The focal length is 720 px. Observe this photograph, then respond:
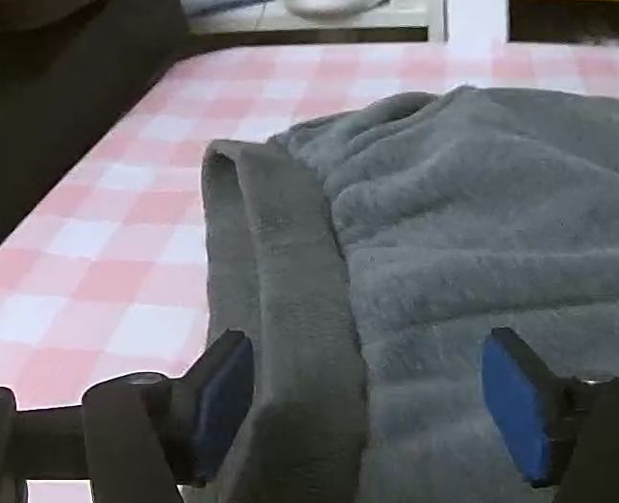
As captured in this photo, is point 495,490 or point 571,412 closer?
point 571,412

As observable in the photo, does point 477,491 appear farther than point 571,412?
Yes

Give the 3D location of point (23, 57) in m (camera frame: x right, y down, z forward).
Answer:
(-0.157, -0.101, 0.359)

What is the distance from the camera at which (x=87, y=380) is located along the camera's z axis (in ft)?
0.706

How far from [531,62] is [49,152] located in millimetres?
274

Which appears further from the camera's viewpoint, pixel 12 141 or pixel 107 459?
pixel 12 141

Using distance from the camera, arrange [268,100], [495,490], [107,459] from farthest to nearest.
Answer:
1. [268,100]
2. [495,490]
3. [107,459]

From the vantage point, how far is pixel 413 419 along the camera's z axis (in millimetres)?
165

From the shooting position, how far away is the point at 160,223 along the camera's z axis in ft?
0.949

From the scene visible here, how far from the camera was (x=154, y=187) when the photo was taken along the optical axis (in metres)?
0.317

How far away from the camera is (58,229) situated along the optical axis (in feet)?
0.966

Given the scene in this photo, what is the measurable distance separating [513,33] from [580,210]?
291 mm

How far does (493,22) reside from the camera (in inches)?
16.69

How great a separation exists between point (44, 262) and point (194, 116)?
5.38 inches

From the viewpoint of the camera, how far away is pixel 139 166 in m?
0.334

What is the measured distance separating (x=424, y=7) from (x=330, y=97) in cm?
16.8

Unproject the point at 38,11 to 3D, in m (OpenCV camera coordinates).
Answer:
(-0.155, -0.131, 0.369)

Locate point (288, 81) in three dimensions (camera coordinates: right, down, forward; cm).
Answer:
(-1.3, -9.8, 40.9)

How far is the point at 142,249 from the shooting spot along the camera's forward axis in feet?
0.900

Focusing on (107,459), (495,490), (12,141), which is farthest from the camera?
(12,141)

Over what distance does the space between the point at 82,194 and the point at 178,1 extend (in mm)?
231

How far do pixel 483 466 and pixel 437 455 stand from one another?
0.011m

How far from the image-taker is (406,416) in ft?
0.543
